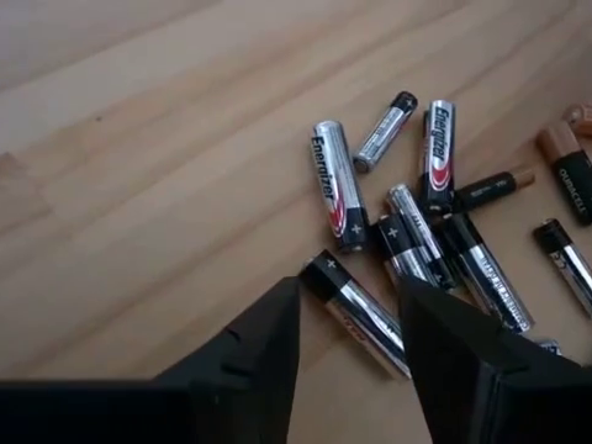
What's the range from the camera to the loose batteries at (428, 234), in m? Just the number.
0.15
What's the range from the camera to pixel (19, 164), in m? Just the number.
0.13
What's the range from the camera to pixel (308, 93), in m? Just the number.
0.17
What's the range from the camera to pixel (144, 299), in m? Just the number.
0.13
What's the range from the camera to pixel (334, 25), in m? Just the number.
0.19
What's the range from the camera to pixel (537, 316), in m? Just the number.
0.15
